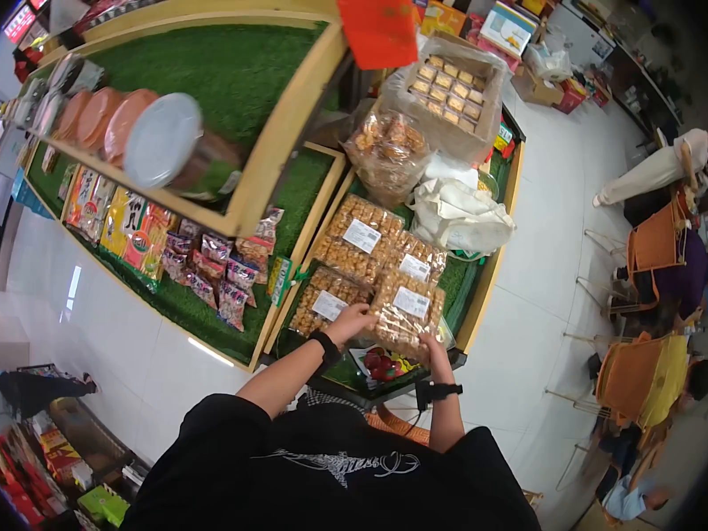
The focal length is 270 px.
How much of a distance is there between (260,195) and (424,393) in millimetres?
499

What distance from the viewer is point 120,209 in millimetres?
657

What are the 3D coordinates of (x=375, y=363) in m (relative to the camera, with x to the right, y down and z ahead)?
(0.059, 0.266, 0.702)

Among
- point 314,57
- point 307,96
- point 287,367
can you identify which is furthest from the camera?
point 287,367

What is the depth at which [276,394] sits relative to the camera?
12.51 inches

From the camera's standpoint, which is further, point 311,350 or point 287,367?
point 311,350

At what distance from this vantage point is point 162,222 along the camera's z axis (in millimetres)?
663

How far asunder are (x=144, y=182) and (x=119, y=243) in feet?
2.571

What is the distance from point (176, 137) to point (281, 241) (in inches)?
20.73

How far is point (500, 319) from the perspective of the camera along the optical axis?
1.355 metres

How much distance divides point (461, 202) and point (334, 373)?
60.3 centimetres

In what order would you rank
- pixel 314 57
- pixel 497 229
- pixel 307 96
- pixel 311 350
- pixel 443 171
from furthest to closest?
1. pixel 443 171
2. pixel 497 229
3. pixel 311 350
4. pixel 307 96
5. pixel 314 57

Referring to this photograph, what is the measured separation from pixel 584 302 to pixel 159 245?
2.445 meters

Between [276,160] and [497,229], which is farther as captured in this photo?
[497,229]

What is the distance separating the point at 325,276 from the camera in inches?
28.78

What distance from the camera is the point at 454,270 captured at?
0.815 m

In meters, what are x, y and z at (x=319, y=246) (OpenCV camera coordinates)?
(-0.087, -0.047, 0.683)

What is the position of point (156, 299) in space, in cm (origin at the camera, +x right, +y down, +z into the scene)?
(-60.4, 10.9, 66.5)

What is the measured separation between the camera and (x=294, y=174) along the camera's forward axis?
0.674 metres

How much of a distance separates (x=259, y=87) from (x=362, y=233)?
0.445 meters

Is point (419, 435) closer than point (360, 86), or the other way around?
point (360, 86)

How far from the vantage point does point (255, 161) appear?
0.887 ft

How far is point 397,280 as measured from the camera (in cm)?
65.6
